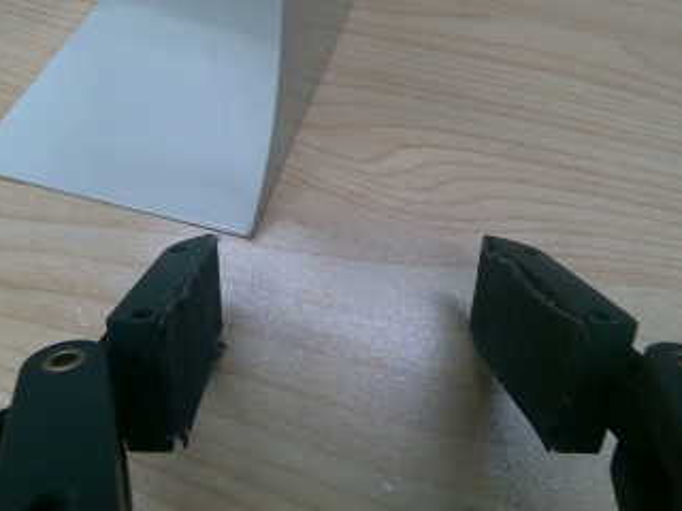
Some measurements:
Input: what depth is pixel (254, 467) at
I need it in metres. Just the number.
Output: 0.092
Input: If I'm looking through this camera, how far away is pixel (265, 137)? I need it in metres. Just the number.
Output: 0.134
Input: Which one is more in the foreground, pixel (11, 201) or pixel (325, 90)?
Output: pixel (11, 201)
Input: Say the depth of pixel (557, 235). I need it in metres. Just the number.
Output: 0.125
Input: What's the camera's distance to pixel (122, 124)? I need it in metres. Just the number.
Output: 0.133
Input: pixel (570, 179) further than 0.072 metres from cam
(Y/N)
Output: Y
